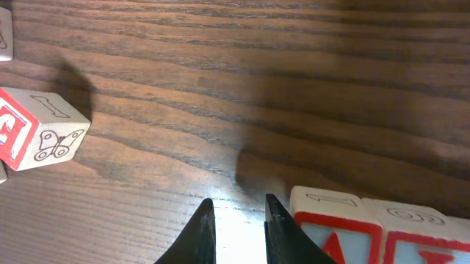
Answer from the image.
Prompt: how far left right up down to get on the butterfly cube at (40, 132)
I need it in cm.
Response: Left: 8.9 cm, then up: 2.5 cm

Prompt: How far is the red-framed neighbour cube at (425, 238) from the end of the gripper fingers in cm?
Response: 6.4 cm

Prompt: would 1 cm of forward travel leave the gripper short of the butterfly cube at (40, 132)
Response: Yes

